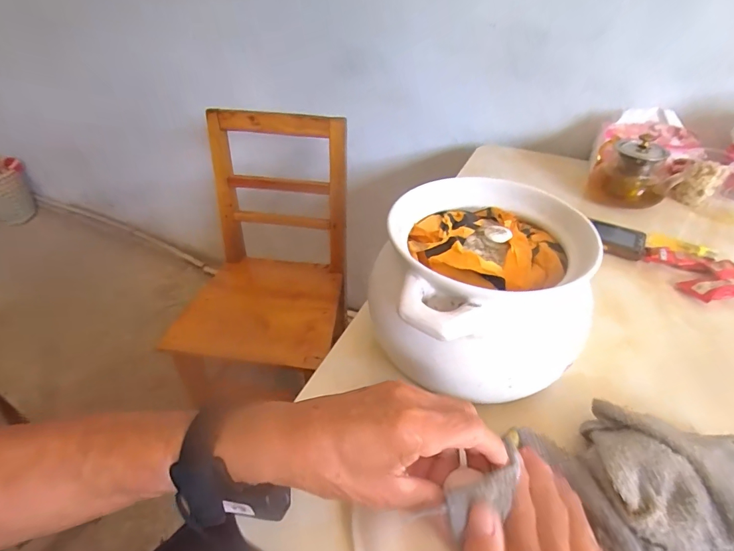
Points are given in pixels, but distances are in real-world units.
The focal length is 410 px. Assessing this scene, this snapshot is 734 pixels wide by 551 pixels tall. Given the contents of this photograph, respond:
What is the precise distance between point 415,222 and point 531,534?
10.37 inches

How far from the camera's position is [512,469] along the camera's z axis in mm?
270

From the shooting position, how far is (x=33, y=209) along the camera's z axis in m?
1.898

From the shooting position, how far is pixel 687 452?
0.946ft

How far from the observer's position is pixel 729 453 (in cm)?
30.5

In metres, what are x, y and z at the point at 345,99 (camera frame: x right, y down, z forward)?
(-0.059, -0.480, 1.107)

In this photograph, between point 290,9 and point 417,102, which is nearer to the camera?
point 290,9

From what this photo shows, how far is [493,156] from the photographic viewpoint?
829 mm

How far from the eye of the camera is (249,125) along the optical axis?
0.858m

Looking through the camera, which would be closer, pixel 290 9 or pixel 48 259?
pixel 290 9

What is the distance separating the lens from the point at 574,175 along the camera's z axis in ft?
2.592

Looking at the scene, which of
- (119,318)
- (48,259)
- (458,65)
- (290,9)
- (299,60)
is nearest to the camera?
(290,9)

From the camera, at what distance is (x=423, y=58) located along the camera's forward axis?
992 millimetres

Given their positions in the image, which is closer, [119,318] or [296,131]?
[296,131]

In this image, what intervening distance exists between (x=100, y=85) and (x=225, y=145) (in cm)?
66.4

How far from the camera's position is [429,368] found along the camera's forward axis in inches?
13.19

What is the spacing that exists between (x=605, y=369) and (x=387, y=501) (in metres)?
0.285

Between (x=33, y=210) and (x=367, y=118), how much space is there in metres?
1.708

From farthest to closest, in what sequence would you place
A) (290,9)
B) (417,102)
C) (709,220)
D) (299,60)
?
(417,102)
(299,60)
(290,9)
(709,220)

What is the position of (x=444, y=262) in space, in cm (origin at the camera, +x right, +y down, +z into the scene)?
(6.8, -1.1, 35.7)

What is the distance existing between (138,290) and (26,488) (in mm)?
1393

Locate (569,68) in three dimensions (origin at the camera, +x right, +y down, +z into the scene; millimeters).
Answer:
(470, -481, 946)

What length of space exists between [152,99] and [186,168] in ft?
0.850
